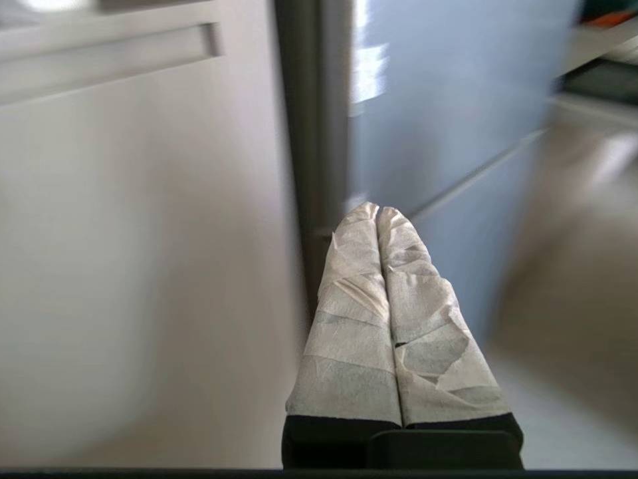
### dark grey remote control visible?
no

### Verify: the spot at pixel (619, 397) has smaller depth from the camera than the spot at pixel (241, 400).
no

